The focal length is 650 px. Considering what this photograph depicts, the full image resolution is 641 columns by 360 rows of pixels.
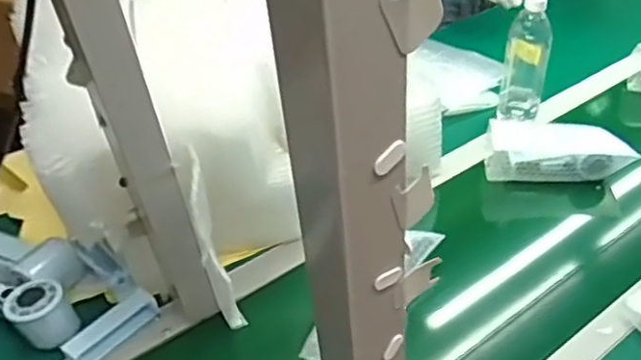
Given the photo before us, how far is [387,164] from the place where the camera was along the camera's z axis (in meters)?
0.29

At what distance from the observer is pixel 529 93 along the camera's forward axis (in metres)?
1.01

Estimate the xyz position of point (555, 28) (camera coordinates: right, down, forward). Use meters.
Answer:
(0.636, -0.409, 1.704)

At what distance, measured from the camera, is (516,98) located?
102.3 cm

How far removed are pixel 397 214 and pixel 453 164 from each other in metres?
0.66

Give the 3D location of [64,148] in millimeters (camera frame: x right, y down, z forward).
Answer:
(-219, -25, 656)

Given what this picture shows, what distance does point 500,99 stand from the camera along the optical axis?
3.326 feet

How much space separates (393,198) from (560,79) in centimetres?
160.5

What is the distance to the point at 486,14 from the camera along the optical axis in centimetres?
134.1

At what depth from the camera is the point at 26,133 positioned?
677 millimetres

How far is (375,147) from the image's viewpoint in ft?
0.92

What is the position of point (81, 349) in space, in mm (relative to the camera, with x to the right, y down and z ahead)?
(-248, 186, 765)

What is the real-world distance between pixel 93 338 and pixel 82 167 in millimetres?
221

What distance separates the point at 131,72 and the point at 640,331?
0.60 metres

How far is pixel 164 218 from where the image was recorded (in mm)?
690

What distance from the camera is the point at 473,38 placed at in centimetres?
140.4

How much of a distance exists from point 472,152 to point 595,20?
0.88 m
